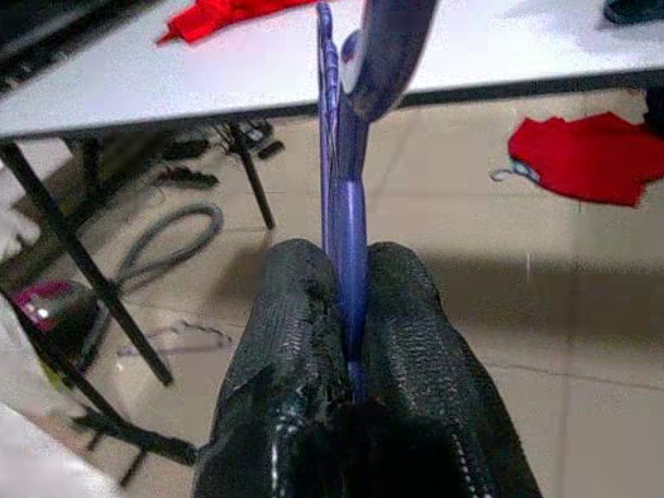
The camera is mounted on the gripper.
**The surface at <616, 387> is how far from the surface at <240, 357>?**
100.5 centimeters

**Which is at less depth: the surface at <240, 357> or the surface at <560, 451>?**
The surface at <240, 357>

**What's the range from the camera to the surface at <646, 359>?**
93.2 centimeters

